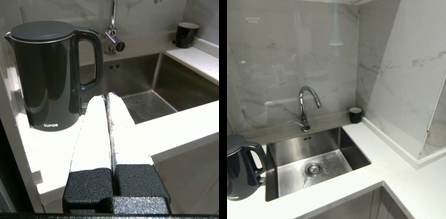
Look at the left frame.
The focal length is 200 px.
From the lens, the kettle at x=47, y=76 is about 0.358 m away.
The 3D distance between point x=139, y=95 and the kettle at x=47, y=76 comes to 0.688 m.
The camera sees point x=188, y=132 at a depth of 0.508 m.
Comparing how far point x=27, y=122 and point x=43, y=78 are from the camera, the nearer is point x=43, y=78.
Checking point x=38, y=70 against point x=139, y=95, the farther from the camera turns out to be point x=139, y=95.
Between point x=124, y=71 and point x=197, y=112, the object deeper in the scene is point x=124, y=71.
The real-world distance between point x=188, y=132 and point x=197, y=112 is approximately 0.092 m.
